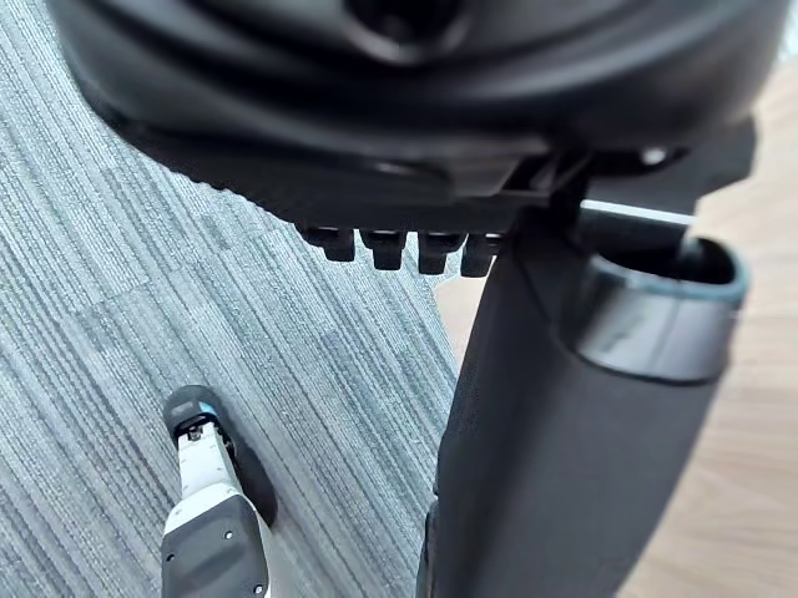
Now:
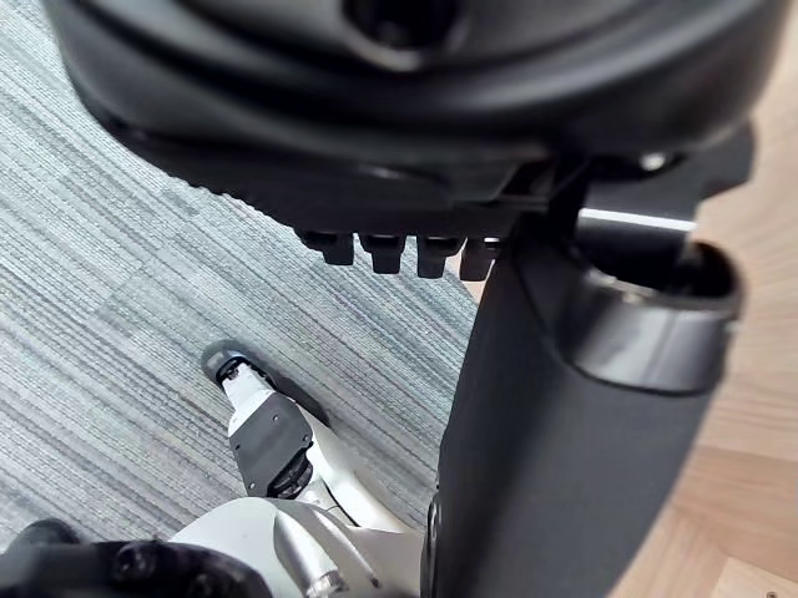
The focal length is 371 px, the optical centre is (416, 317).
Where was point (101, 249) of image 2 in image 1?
[112, 252]
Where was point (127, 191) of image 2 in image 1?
[167, 204]
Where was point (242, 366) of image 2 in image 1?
[208, 427]
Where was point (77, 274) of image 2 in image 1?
[75, 269]
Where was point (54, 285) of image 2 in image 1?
[45, 272]
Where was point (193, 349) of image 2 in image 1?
[163, 385]
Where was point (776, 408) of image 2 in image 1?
out of view
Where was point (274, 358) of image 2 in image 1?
[246, 422]
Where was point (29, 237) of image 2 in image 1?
[43, 214]
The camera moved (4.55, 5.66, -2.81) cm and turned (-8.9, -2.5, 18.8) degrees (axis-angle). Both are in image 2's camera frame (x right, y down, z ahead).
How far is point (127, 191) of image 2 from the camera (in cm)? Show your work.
Match in image 1: (167, 204)
Lens distortion: small
With the camera's turn undone = (167, 204) rotated by (8.9, 2.5, -18.8) degrees = (147, 230)
Disparity in y = 230 − 191 = 39 px
Pixels from centre = 230 − 317 = -87 px
Depth = (focal length × move down − pixels from centre × move ahead) ÷ disparity = (371 × 5.66 − (-87) × (-2.81)) ÷ 39 = (2099.86 − 244.47) ÷ 39 = 1855.39 ÷ 39 = 47.6 cm
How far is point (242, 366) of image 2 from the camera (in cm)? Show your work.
Match in image 1: (208, 427)
Lens distortion: small
With the camera's turn undone = (208, 427) rotated by (8.9, 2.5, -18.8) degrees = (271, 420)
Disparity in y = 420 − 366 = 54 px
Pixels from centre = 420 − 317 = 103 px
Depth = (focal length × move down − pixels from centre × move ahead) ÷ disparity = (371 × 5.66 − 103 × (-2.81)) ÷ 54 = (2099.86 − (-289.43)) ÷ 54 = 2389.29 ÷ 54 = 44.2 cm
